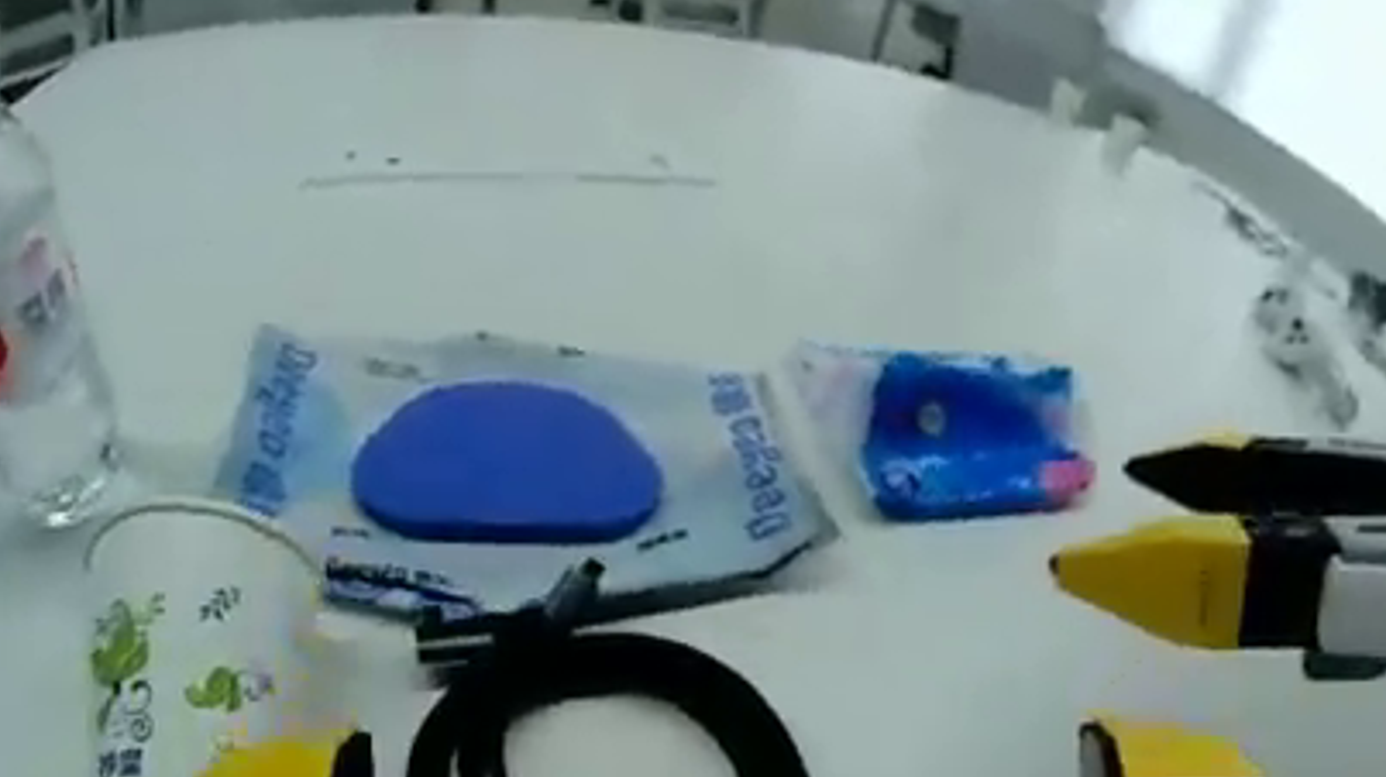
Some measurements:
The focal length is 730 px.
Prompt: Sorting objects by depth in ascending order, with depth measured from the camera, which comes first, the blue disc or the paper cup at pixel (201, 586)?
Response: the paper cup

Prompt: If someone said the paper cup is to the right of the blue disc in this photo, would they be wrong?
Response: yes

Prompt: In a coordinate system for this image where y increases upward, would the paper cup get a higher y value than the blue disc?
Response: no

Prompt: Which way should I slide the picture under the crop box to centre the paper cup, left or right?
Response: right

Prompt: Cropping away the lower part of the picture bit by bit, which of the blue disc or the paper cup is the last to remain?
Response: the blue disc

